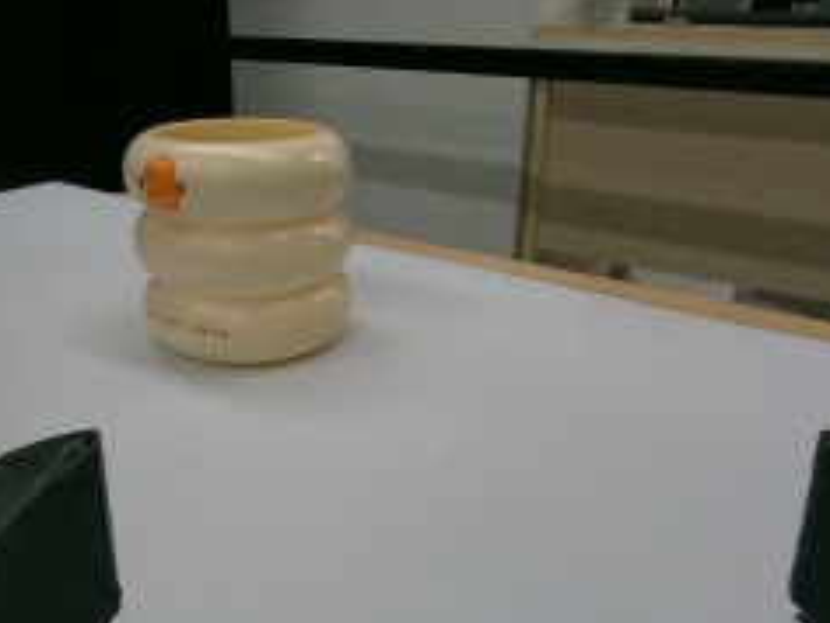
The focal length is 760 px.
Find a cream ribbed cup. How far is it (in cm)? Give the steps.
Position in the image: (239, 239)
Edge pixels: (134, 243), (348, 243)
Size in pixels = 348 − 134 = 214 px
Real size ≈ 9.6 cm
Distance = focal length × real size ÷ size in pixels = 760 × 9.6 ÷ 214 = 34.1 cm
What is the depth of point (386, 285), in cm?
46.3
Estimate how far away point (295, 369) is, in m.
0.357
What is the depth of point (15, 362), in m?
0.358
